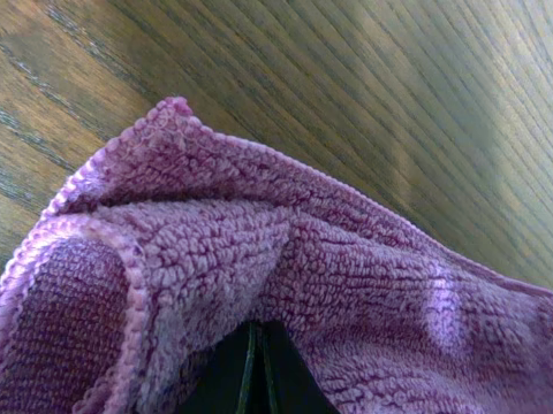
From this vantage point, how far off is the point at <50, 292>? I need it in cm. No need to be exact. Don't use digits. seven centimetres
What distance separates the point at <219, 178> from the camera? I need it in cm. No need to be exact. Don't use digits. eight centimetres
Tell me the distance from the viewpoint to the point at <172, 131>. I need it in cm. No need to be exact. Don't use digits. seven centimetres
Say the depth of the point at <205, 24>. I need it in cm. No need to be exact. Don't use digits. nine centimetres
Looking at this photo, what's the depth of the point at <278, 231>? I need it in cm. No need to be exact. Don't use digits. nine centimetres
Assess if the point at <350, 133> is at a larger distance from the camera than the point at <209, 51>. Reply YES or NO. YES
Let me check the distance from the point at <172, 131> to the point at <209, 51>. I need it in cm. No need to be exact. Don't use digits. three centimetres
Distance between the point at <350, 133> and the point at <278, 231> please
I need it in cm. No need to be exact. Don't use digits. four centimetres
